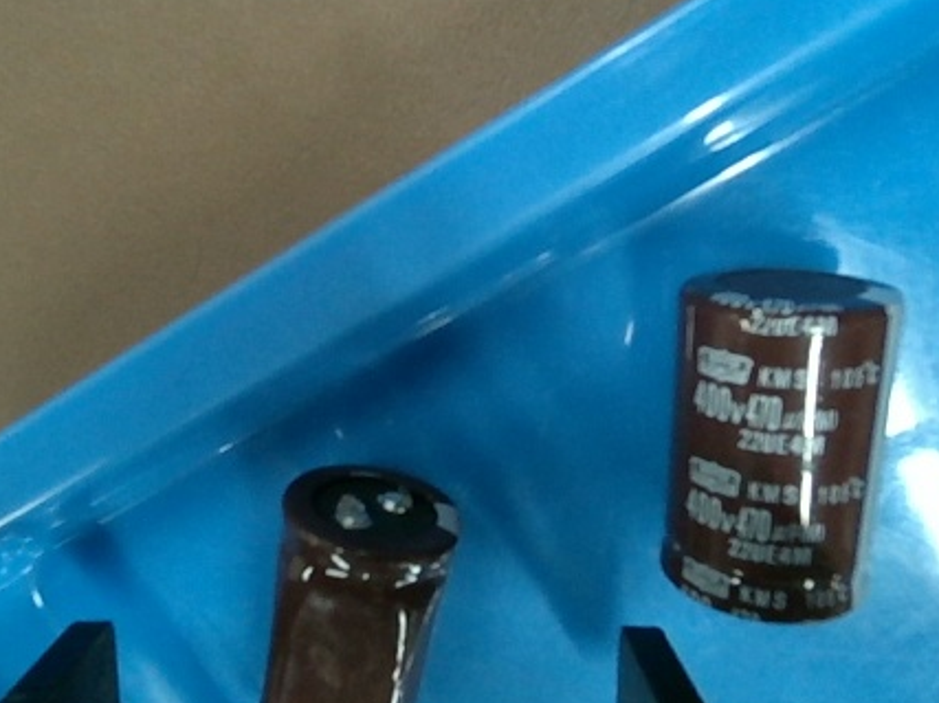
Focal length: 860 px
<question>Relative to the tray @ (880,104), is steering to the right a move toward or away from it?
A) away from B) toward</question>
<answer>B</answer>
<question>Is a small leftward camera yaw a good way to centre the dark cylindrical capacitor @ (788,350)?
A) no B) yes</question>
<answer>A</answer>
